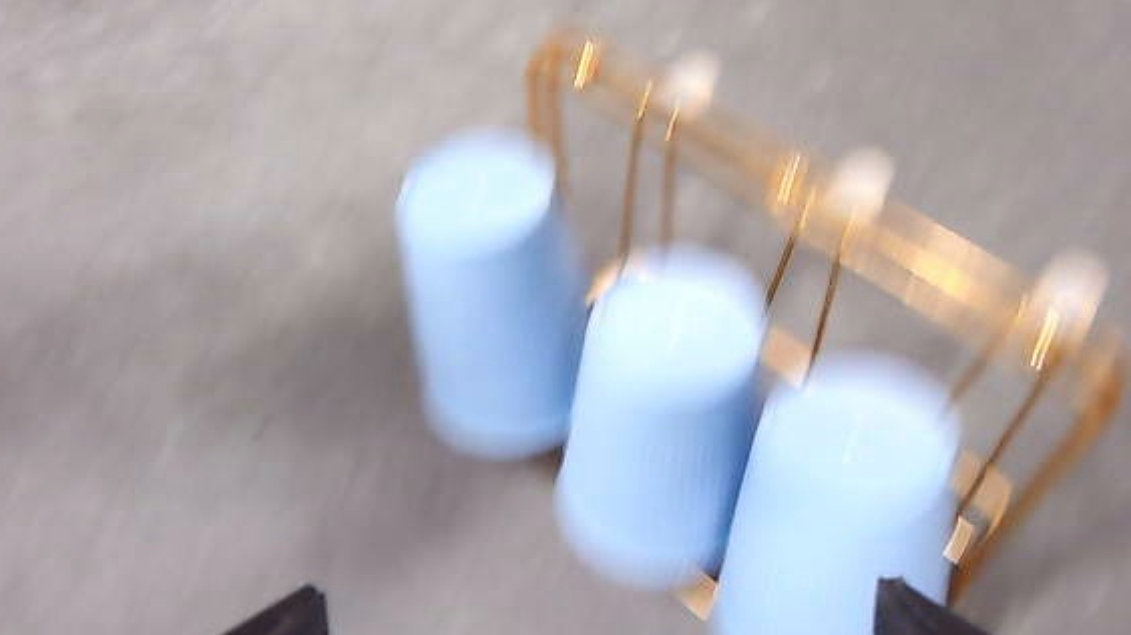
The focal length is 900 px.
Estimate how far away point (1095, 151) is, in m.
0.53
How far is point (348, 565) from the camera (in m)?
0.41
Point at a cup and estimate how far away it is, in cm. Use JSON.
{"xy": [493, 276], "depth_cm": 30.7}
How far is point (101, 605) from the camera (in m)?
0.40
